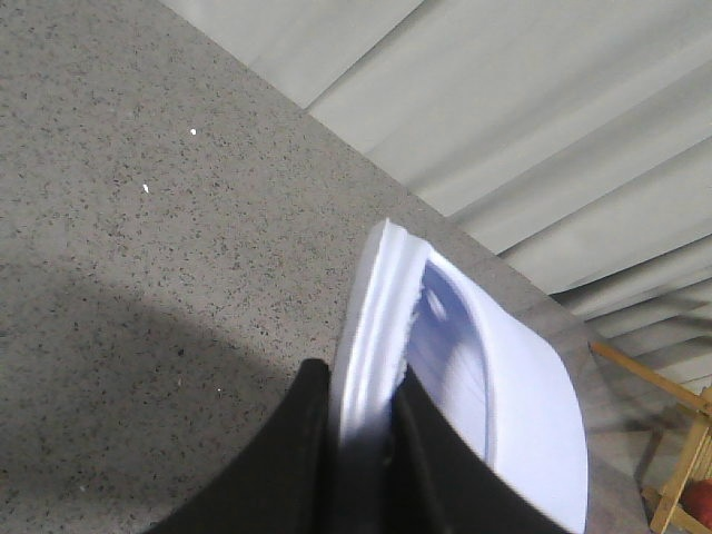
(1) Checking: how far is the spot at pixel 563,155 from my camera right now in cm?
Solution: About 68.0 centimetres
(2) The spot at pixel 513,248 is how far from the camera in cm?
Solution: About 82.2 centimetres
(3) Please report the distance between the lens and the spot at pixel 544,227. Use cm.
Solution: About 76.2 centimetres
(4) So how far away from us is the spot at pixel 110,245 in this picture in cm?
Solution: About 32.4 centimetres
